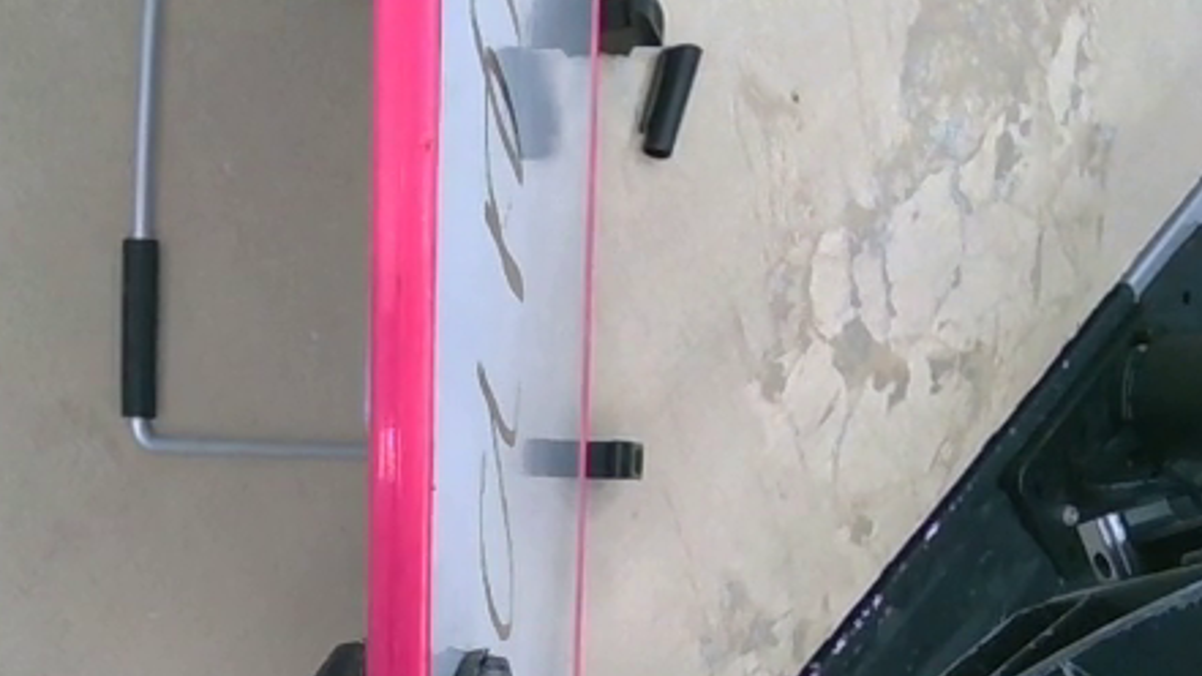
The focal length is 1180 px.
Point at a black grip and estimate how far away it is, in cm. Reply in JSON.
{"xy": [143, 254], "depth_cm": 34.6}
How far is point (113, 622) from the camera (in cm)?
35.0
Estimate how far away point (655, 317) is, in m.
0.44
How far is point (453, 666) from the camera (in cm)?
12.6
